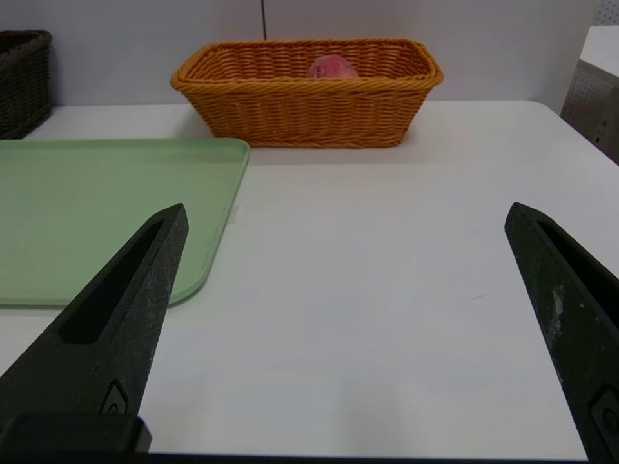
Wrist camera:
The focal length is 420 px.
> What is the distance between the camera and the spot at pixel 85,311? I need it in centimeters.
8.0 centimeters
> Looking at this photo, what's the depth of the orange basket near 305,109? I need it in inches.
17.7 inches
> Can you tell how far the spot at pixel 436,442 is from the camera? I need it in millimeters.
213 millimeters
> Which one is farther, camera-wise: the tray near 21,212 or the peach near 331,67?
The peach
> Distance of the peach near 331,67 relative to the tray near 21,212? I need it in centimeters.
36.5 centimeters
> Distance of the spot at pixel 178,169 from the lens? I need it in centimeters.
45.6 centimeters
